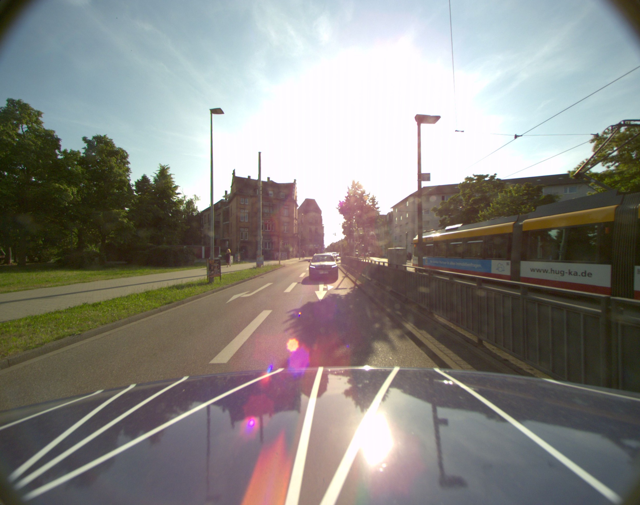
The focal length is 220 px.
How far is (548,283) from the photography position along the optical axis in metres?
8.30

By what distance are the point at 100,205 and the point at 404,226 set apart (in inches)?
2289

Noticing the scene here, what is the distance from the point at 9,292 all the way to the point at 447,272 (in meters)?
21.2

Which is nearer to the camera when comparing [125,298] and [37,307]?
[37,307]

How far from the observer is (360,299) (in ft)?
25.8

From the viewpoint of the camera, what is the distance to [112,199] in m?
20.9

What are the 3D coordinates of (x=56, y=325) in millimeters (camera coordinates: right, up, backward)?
(-5929, -1573, -5040)

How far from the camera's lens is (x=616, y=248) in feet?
21.0

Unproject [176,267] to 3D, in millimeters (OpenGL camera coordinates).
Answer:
(-13598, -1142, -21122)

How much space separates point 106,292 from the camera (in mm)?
8848

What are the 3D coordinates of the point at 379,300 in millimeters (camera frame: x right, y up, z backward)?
(1853, -1455, -7118)

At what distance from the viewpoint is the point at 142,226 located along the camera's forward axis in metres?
26.1

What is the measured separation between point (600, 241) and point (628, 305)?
191 cm

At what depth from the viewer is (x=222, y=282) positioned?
12.0m

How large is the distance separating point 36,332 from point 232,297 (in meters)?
5.05

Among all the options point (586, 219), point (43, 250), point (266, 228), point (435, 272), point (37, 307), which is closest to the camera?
point (37, 307)

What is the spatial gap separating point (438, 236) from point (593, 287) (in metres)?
9.71

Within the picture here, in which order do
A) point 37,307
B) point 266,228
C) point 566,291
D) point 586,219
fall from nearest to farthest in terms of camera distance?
point 37,307 → point 586,219 → point 566,291 → point 266,228

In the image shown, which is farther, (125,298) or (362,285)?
(362,285)

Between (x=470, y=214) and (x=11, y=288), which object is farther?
(x=470, y=214)

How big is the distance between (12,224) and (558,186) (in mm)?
81507

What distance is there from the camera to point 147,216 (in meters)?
24.1

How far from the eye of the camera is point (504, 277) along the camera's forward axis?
33.7 feet
